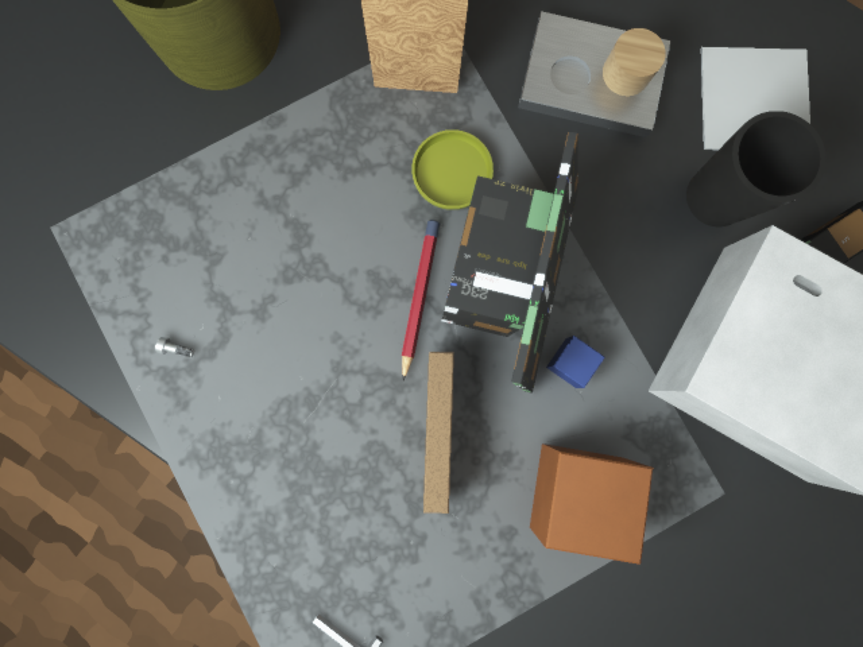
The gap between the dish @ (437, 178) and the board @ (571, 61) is 42 millimetres.
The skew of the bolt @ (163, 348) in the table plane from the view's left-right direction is 15 degrees.
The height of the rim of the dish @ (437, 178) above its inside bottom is 8 millimetres.
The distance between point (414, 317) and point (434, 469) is 106 millimetres.
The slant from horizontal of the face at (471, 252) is 0 degrees.
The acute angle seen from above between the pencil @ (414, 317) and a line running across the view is 79 degrees.
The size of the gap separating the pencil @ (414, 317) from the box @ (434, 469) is 10 millimetres.
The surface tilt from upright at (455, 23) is 0 degrees.
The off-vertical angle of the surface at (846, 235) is 90 degrees.
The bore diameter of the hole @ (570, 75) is 29 millimetres.
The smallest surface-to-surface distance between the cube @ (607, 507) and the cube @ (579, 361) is 42 millimetres.
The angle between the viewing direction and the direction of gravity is 6 degrees.
